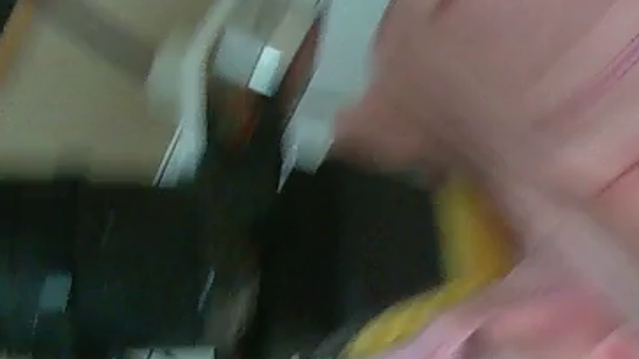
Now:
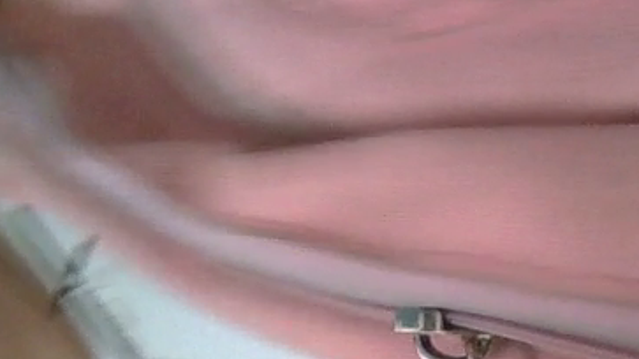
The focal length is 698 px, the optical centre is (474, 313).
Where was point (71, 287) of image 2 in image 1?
out of view
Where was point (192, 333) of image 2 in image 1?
out of view
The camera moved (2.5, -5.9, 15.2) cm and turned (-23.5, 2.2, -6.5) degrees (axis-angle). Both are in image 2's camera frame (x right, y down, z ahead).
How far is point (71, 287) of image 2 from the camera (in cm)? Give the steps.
Match in image 1: out of view, so can't triangulate
Estimated depth ~ 20.8 cm
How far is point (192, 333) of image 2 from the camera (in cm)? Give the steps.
Match in image 1: out of view, so can't triangulate
Estimated depth ~ 17.9 cm
